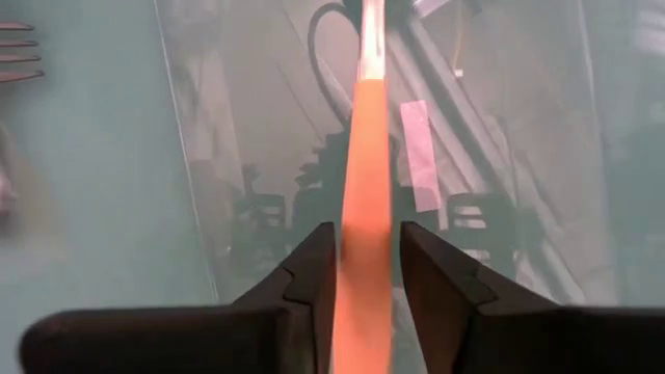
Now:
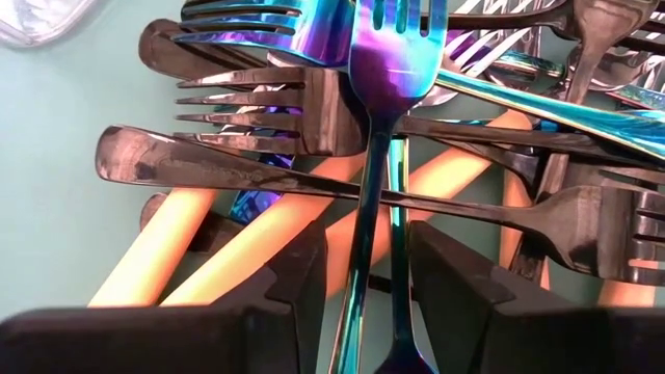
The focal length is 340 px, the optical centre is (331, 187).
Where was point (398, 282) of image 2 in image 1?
moved
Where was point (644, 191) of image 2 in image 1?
out of view
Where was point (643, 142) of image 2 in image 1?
out of view
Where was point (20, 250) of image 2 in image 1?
out of view
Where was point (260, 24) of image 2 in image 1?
out of view
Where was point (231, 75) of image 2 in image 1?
out of view
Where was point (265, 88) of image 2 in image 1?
out of view
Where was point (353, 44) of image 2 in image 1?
out of view
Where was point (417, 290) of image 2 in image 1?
on the gripper
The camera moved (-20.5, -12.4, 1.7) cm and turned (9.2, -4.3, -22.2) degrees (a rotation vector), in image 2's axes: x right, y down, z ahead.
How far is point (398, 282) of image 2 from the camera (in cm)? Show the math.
Match in image 1: it moved, so can't triangulate
Estimated depth ≈ 10.4 cm
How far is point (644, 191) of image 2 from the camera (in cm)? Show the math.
Match in image 1: out of view, so can't triangulate
Estimated depth ≈ 8.9 cm
